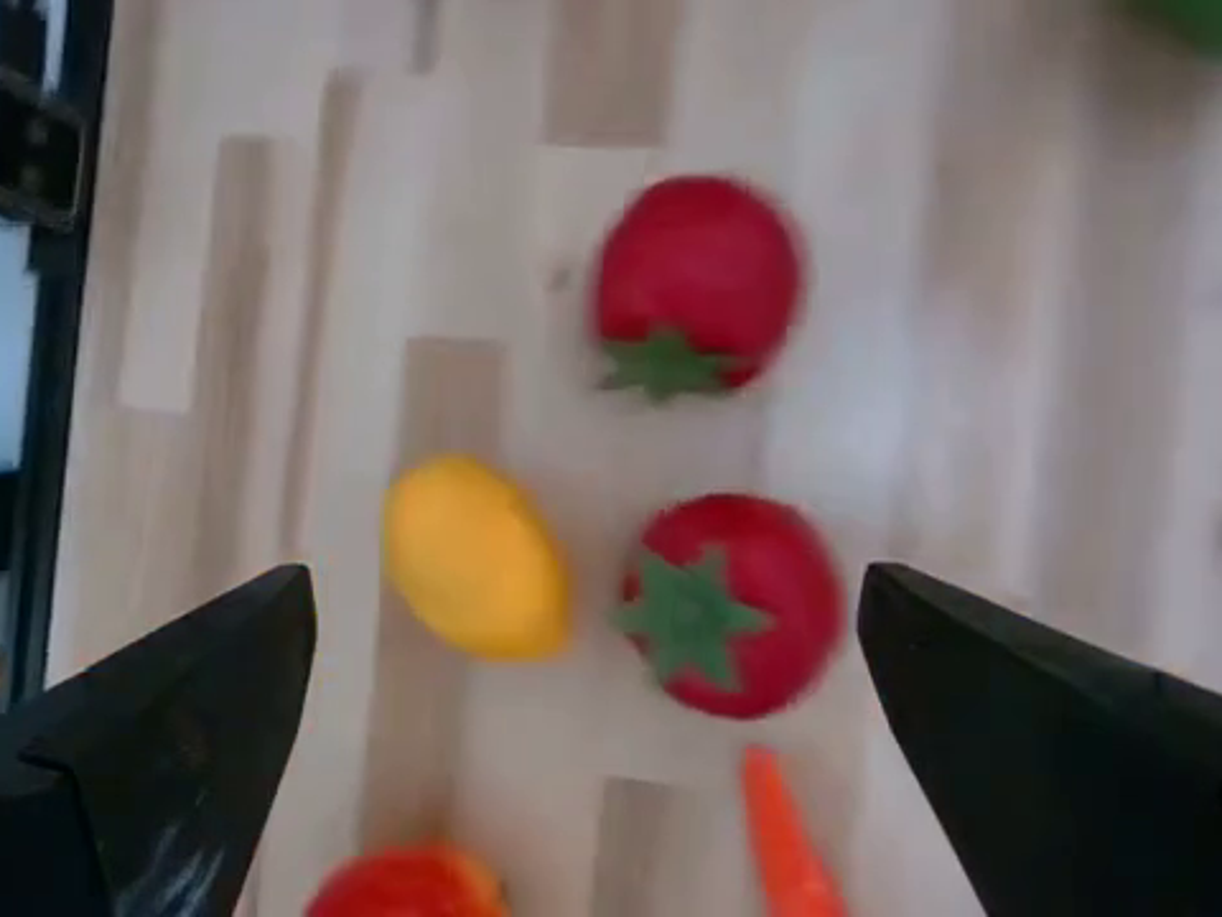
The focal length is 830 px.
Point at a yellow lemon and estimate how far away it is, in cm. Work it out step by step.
Location: (469, 548)
Opposite edges: (414, 467), (532, 658)
Size in the image = √((532 − 414)² + (658 − 467)²) = 225 px
Real size ≈ 7.2 cm
Depth = focal length × real size / size in the image = 830 × 7.2 / 225 = 26.6 cm
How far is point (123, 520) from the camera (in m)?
0.335
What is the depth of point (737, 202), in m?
0.233
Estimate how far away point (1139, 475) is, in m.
0.265
